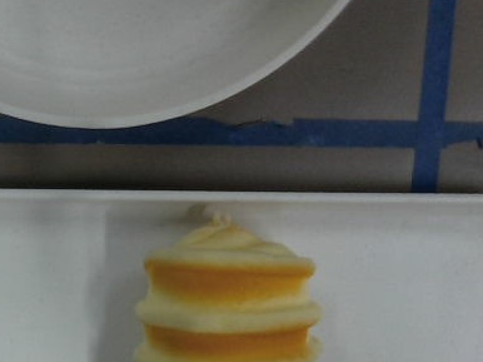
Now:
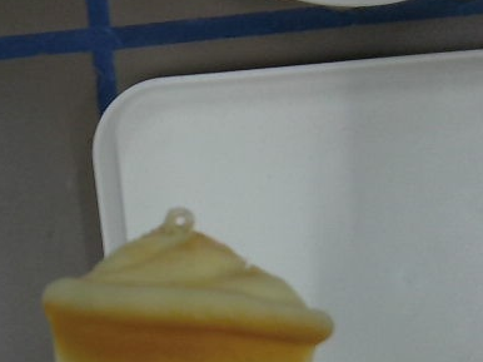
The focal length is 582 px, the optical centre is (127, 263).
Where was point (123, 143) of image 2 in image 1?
out of view
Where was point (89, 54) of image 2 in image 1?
out of view
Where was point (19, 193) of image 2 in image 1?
out of view
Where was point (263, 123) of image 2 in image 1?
out of view
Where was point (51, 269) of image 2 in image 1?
out of view
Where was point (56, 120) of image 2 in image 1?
out of view
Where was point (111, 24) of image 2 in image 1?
out of view
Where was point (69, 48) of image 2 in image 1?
out of view
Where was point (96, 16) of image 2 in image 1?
out of view
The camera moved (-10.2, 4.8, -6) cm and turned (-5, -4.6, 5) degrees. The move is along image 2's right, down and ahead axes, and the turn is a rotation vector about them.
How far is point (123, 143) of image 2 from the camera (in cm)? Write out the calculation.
Same point in image 1: out of view, so can't triangulate
Depth ≈ 28.2 cm
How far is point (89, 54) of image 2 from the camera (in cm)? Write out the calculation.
Same point in image 1: out of view, so can't triangulate
Depth ≈ 27.3 cm
